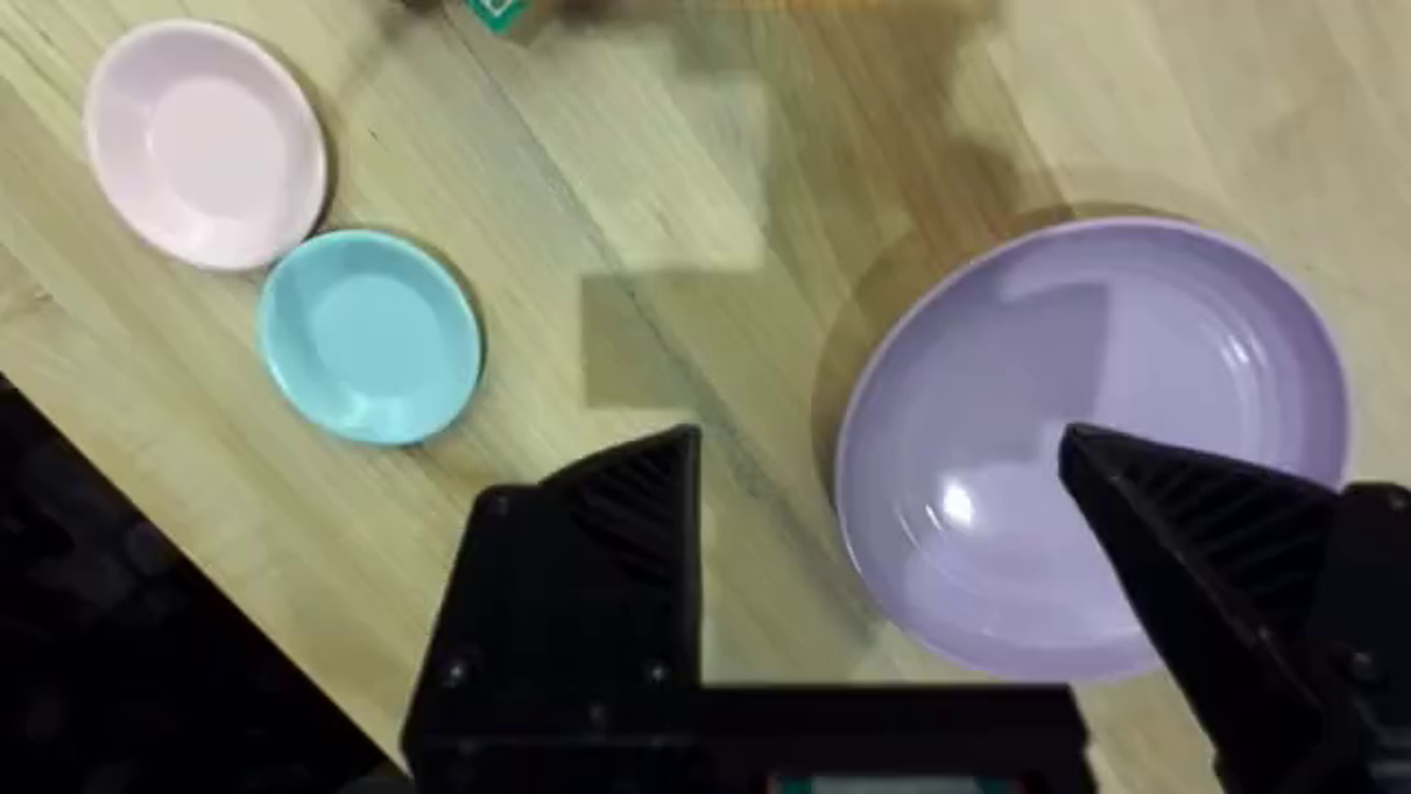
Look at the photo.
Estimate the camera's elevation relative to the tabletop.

11.7 in

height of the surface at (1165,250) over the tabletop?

0.6 in

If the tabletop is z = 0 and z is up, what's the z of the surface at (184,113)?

0.0 in

